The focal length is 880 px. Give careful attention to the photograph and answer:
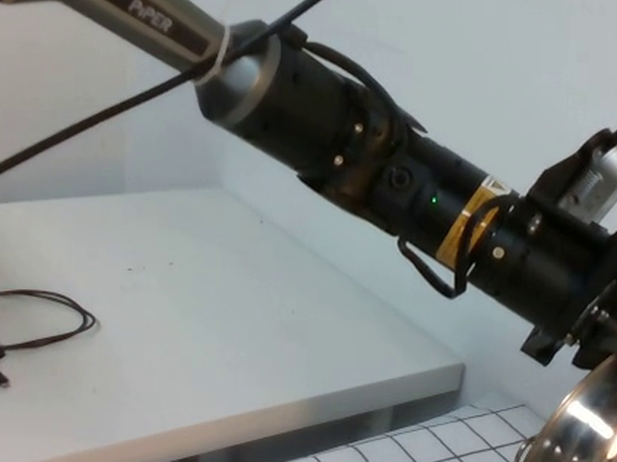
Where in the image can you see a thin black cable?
(3,323)

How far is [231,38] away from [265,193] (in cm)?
83.0

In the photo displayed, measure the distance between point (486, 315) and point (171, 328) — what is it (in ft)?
1.059

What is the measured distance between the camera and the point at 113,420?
746 mm

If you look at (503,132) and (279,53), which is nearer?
(279,53)

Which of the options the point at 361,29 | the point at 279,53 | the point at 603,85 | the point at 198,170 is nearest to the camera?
the point at 279,53

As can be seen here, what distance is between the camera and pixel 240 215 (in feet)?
4.128

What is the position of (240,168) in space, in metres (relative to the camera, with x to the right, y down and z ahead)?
(-0.099, -0.091, 1.302)

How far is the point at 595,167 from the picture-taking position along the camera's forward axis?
491mm

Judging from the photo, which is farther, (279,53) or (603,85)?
(603,85)

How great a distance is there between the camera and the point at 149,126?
141.2cm

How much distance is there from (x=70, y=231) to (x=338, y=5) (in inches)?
17.12

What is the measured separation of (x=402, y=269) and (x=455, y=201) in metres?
0.571

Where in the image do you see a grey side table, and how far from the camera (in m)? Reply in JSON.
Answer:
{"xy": [230, 366], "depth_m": 0.852}

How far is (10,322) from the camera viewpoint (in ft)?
2.901

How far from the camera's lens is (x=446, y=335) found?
37.67 inches

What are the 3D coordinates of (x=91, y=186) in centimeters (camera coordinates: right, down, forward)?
(-33.3, -6.8, 137.7)

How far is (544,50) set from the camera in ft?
2.574

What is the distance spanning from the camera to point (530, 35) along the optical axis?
0.797 metres
